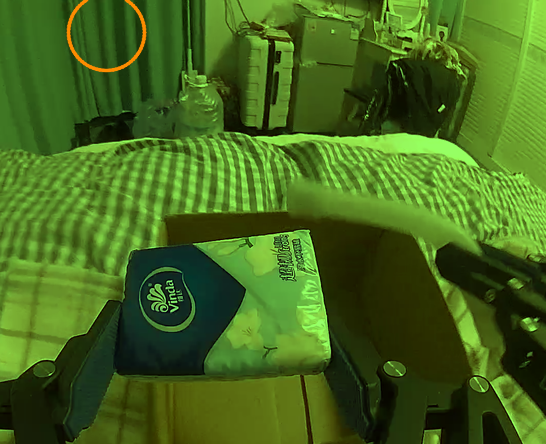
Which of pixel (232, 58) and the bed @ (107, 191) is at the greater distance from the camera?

Pixel (232, 58)

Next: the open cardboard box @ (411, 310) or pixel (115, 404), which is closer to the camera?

Pixel (115, 404)

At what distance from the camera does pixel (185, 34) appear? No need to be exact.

Approx. 1.85 m

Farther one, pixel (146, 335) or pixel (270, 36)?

Pixel (270, 36)

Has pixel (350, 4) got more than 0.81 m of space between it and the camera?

Yes

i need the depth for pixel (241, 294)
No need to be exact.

Approx. 0.10 m

